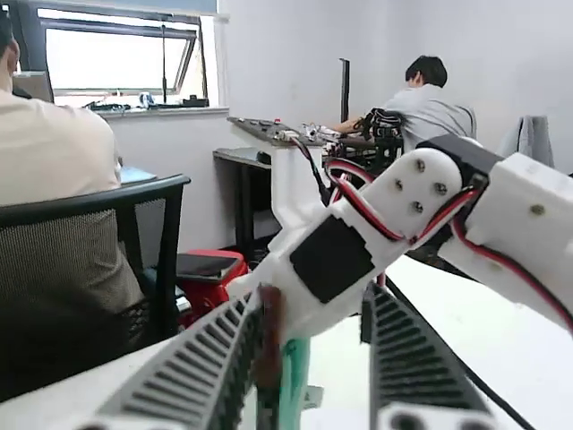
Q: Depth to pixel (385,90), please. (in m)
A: 3.12
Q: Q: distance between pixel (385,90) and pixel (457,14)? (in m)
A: 0.69
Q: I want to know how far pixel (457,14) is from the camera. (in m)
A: 2.62
